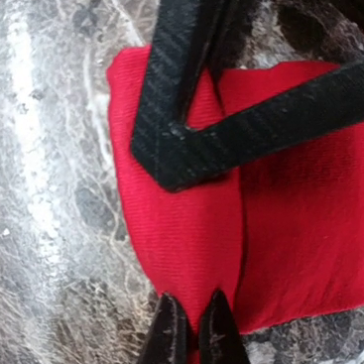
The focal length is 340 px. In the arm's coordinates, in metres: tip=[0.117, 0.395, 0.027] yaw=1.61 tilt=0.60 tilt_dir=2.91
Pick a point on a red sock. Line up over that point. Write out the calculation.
Red sock: pixel (356, 208)
Going straight down, the gripper lands at: (181, 288)
Gap right in the image ≈ 0.055 m
Gap up in the image ≈ 0.024 m
Image right, in the arm's axes = (cos(yaw), sin(yaw)) = (cos(1.61), sin(1.61)) = (-0.039, 0.999)
Image up, in the arm's axes = (-sin(yaw), cos(yaw)) = (-0.999, -0.039)
Move = gap right * image right + gap up * image up = 0.055 * (-0.039, 0.999) + 0.024 * (-0.999, -0.039) = (-0.026, 0.054) m
New position = tip + move = (0.117, 0.395) + (-0.026, 0.054) = (0.091, 0.449) m
Distance to move = sqrt((-0.026)^2 + 0.054^2) = 0.060 m
Lined up to begin with (within 0.02 m)? 0.060 >= 0.02, so no
